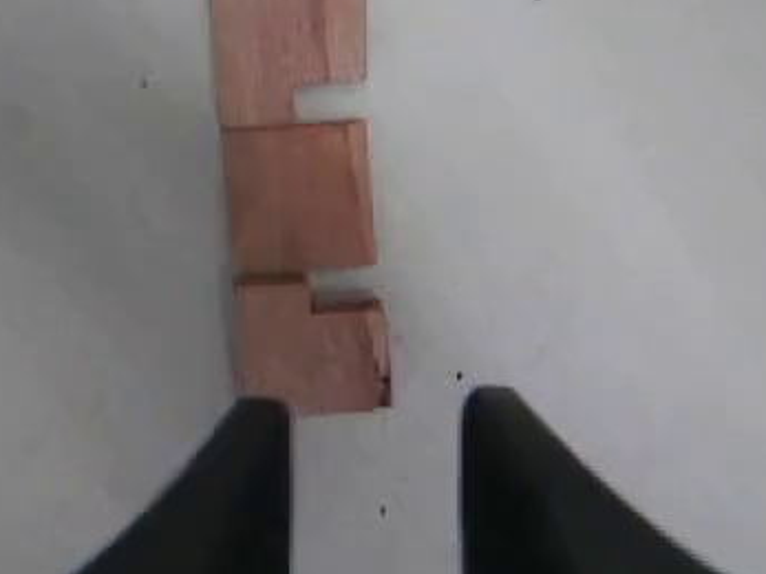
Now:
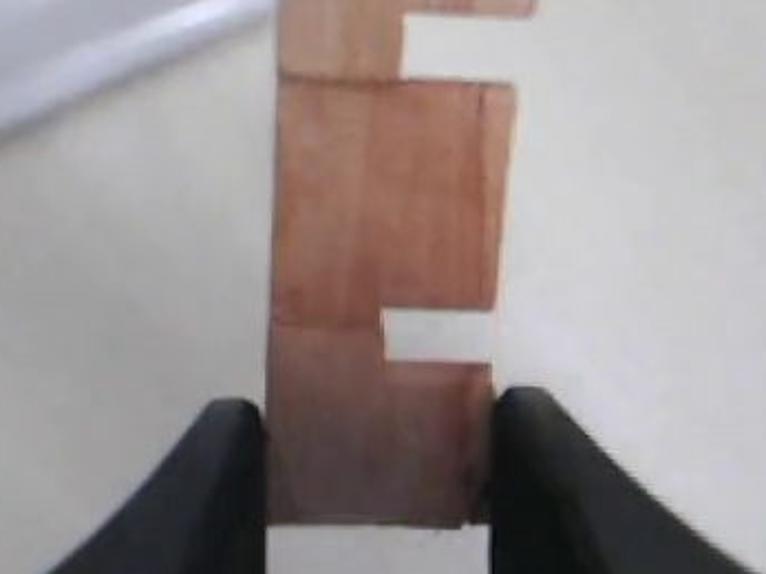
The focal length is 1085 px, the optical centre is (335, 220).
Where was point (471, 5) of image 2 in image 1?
moved
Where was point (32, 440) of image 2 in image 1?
[9, 236]
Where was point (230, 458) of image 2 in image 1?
on the gripper
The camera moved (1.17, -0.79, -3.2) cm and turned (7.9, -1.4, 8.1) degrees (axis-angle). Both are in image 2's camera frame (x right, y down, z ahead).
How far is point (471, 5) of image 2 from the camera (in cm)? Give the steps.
Match in image 1: it moved, so can't triangulate
Depth by eye ~ 11.1 cm
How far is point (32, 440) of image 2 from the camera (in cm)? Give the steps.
Match in image 1: (9, 236)
Lens distortion: small
With the camera's turn undone = (9, 236) rotated by (-7.9, 1.4, -8.1) degrees = (49, 430)
Shift in x = 49 - 32 = 17 px
Pixels from centre = 49 - 335 = -286 px
Depth = (focal length * move right - pixels from centre * move ahead) / shift = (1085 * 1.17 - (-286) * (-3.2)) / 17 = (1269.45 - 915.2) / 17 = 354.25 / 17 = 20.8 cm
